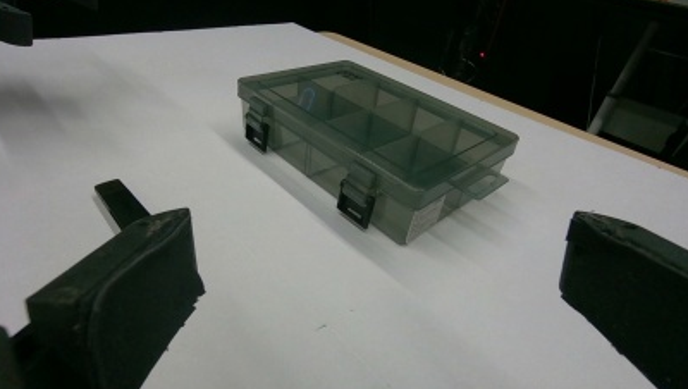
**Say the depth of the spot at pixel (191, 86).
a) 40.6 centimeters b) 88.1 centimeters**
a

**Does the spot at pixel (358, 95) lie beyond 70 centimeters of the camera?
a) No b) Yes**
a

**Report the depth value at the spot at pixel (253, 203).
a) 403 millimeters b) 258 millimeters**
b

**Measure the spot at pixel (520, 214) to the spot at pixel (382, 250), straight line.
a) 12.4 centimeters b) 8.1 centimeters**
a

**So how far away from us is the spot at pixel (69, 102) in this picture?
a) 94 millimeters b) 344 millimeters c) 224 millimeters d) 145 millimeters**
b

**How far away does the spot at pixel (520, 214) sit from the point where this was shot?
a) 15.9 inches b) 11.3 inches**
b

